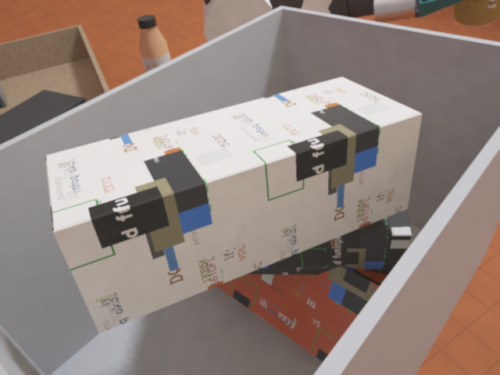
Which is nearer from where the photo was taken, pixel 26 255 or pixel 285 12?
pixel 26 255

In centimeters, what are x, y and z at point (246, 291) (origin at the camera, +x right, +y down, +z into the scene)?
(-0.3, 9.8, 39.5)

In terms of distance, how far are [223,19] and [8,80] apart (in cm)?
64.1

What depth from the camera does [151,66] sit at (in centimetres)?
71.9

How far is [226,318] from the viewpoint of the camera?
410 mm

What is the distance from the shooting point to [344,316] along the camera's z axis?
13.05 inches

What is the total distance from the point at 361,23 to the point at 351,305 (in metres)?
0.252

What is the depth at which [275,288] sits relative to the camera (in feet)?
1.223

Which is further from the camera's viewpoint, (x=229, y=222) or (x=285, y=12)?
(x=285, y=12)

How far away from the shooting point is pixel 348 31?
15.63 inches

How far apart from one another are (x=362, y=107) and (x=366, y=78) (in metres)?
0.171

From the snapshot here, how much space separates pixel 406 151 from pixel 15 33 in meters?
1.266

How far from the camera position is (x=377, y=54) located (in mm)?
390

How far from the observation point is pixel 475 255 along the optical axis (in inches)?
14.03

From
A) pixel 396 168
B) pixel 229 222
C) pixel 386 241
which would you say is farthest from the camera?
pixel 386 241

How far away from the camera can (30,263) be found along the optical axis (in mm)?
324

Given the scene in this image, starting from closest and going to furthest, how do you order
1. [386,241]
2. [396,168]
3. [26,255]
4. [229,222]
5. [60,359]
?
[229,222] → [396,168] → [386,241] → [26,255] → [60,359]

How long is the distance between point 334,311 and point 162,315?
0.179 m

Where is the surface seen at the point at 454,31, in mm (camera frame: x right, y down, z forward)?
(433, -330, 881)

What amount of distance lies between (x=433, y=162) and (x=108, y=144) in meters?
0.314

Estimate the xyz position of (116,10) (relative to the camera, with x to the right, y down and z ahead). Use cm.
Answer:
(-40.1, -53.0, 124.6)

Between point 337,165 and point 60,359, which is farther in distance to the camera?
point 60,359

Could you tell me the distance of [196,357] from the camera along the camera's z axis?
38.2 centimetres
